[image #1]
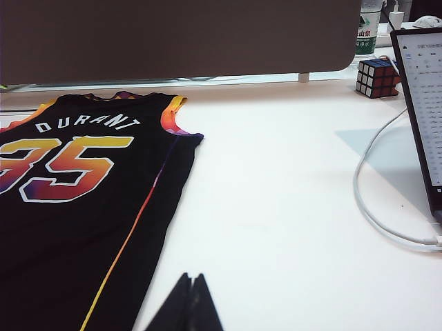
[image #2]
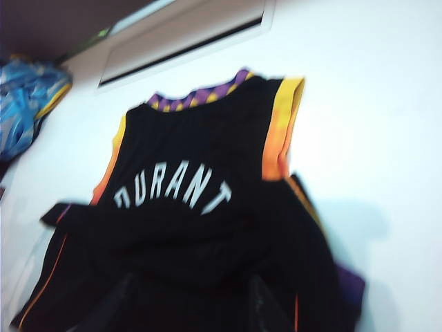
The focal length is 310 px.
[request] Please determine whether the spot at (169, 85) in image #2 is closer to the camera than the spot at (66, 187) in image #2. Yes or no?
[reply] yes
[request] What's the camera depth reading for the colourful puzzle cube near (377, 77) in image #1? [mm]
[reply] 585 mm
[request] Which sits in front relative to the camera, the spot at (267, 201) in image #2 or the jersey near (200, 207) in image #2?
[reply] the spot at (267, 201) in image #2
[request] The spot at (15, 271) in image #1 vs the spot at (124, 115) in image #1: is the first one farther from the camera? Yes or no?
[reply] no
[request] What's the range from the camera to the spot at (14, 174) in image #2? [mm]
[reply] 718 mm
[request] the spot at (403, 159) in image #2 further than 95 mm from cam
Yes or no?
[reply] yes
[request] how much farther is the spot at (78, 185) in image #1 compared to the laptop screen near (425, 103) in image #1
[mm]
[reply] 79 mm
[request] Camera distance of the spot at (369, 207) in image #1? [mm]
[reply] 337 mm
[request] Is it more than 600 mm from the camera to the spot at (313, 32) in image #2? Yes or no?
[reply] no
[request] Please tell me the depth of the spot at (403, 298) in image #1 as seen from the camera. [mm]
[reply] 243 mm
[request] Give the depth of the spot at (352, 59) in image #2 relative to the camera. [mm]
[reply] 284 mm
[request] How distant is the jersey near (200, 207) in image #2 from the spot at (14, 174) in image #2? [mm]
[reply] 601 mm
